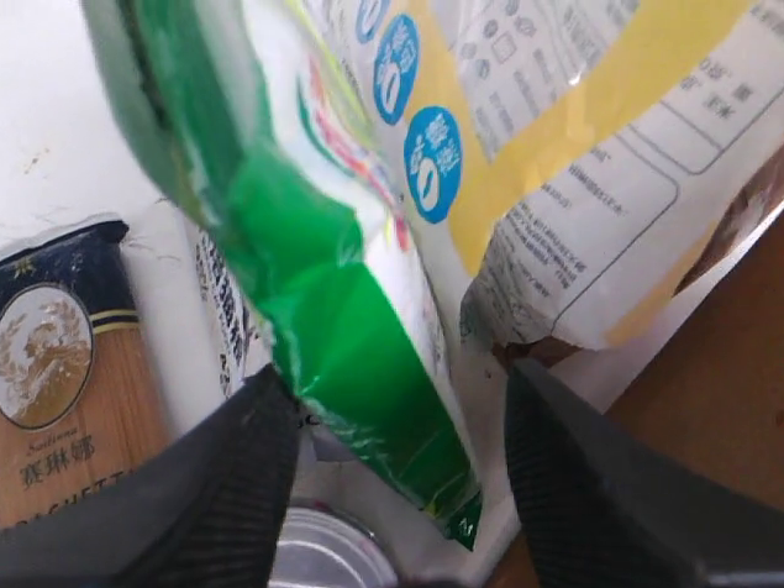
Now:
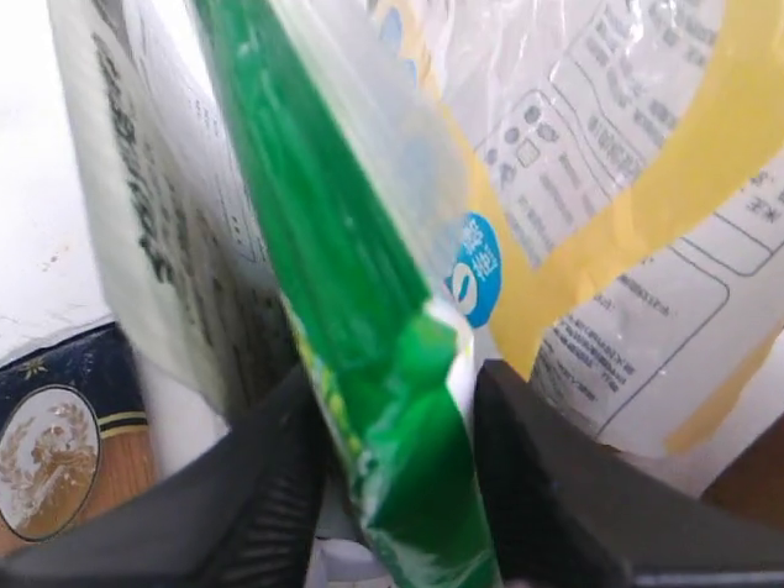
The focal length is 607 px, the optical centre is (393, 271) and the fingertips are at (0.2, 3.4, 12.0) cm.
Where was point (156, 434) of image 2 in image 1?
[150, 331]
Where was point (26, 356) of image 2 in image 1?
[14, 256]
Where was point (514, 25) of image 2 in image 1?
out of view
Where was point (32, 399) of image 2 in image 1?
[22, 297]
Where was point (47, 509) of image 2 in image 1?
[44, 399]
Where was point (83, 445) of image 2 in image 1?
[76, 340]
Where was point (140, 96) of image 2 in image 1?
out of view
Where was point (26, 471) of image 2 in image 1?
[20, 365]
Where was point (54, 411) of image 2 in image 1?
[46, 309]
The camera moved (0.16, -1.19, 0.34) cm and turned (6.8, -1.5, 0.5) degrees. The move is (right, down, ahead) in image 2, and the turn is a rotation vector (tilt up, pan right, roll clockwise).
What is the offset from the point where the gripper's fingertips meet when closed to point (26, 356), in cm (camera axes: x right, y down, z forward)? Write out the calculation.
Match in image 1: (14, 256)
Lens distortion: small
Without the rotation = (14, 256) rotated by (-6.8, 1.5, -0.5) degrees = (34, 331)
Parallax in y = 331 - 356 = -25 px
Pixels from centre = 331 - 271 = 60 px
Depth = (focal length × move down - pixels from centre × move ahead) / parallax = (607 × (-1.19) - 60 × 0.34) / (-25) = (-722.33 - 20.4) / (-25) = -742.73 / (-25) = 29.7 cm
Right of the camera ≈ -17.7 cm
Down from the camera ≈ 4.1 cm
Offset = (right, down, depth) - fingertips = (-17.7, 4.1, 29.7) - (0.2, 3.4, 12.0) = (-17.9, 0.7, 17.7) cm
Is that point where the fingertips would close? no
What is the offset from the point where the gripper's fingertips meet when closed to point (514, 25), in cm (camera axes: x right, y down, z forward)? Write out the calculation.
Match in image 1: out of view, so can't triangulate
Estimated depth ≈ 17.6 cm
Right of the camera = (x - centre x) × depth / focal length = (514 - 393) × 17.6 / 607 = 3.5 cm
Down from the camera = (y - centre y) × depth / focal length = (25 - 271) × 17.6 / 607 = -7.1 cm
Offset = (right, down, depth) - fingertips = (3.5, -7.1, 17.6) - (0.2, 3.4, 12.0) = (3.3, -10.5, 5.6) cm
Is that point where the fingertips would close? no
